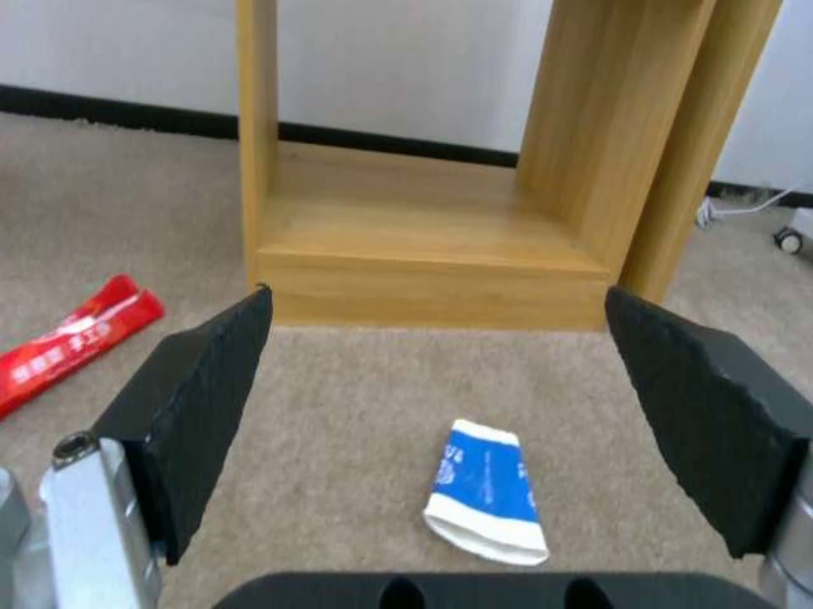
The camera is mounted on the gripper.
Query: So how far away from us is the flattened blue-and-white carton in this picture?
(A) 199.0 cm (B) 94.7 cm (C) 21.5 cm (D) 45.1 cm
Result: D
Query: For the flattened blue-and-white carton, is its width over 8 cm?
(A) No (B) Yes
Result: B
